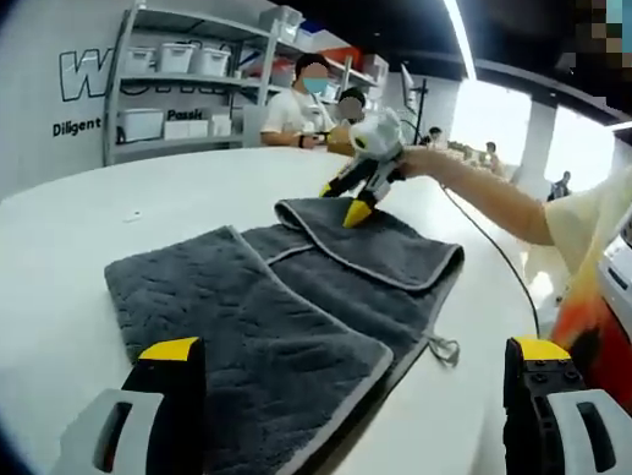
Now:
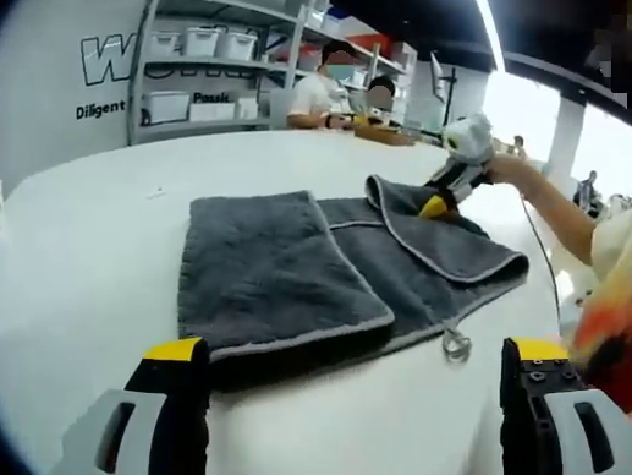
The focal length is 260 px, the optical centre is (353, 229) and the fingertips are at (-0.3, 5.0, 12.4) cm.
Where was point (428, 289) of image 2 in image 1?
[393, 305]
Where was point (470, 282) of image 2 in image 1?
[426, 287]
